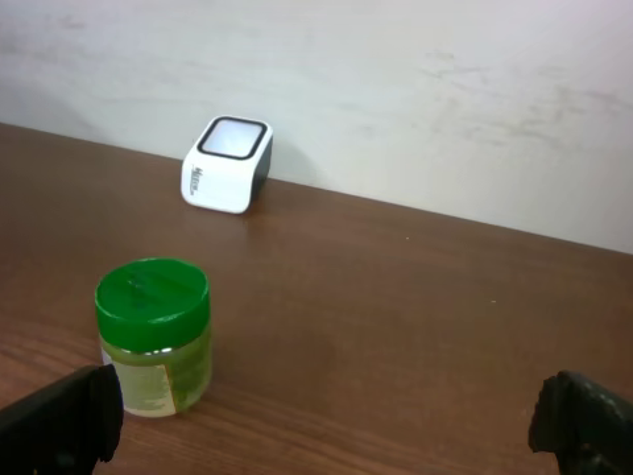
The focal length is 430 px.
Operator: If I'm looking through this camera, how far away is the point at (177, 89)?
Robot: 630 mm
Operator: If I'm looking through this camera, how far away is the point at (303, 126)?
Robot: 609 mm
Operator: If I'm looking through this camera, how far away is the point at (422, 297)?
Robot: 433 mm
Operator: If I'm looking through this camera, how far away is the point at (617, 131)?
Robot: 509 mm
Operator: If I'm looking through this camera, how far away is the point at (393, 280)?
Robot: 456 mm
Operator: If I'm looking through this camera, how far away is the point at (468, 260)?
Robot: 508 mm
